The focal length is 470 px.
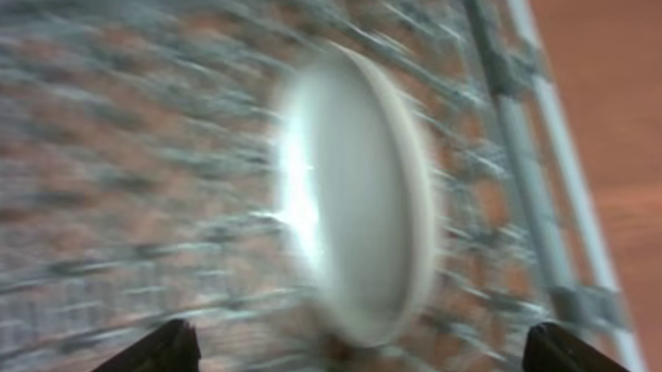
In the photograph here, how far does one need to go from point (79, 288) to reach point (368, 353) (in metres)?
0.226

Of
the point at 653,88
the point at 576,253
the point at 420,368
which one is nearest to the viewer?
the point at 576,253

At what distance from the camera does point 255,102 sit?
1.314 ft

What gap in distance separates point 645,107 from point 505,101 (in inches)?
7.23

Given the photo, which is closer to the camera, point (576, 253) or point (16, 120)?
point (576, 253)

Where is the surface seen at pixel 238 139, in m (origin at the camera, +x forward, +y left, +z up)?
(0.395, 0.076, 0.039)

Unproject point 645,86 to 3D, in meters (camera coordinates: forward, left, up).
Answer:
(0.452, -0.317, 0.100)

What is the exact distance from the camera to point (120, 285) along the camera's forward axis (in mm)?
371

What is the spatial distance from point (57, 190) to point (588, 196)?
0.454m

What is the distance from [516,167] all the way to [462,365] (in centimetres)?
16.8

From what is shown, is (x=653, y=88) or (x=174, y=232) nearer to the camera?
(x=174, y=232)

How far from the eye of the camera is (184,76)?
0.398 m

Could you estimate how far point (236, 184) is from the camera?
389mm

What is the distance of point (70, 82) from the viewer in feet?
1.279

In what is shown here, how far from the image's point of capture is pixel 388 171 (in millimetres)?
238

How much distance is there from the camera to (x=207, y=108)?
397 millimetres

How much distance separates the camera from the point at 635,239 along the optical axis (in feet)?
1.391

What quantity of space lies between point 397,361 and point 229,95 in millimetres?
258

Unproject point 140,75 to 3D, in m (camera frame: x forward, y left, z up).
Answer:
(0.395, 0.156, 0.091)

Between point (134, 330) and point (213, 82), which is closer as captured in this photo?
point (134, 330)

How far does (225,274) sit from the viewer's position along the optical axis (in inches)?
14.91

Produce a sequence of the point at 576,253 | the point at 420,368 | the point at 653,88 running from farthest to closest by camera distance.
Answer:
1. the point at 653,88
2. the point at 420,368
3. the point at 576,253

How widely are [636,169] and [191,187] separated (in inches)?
16.08
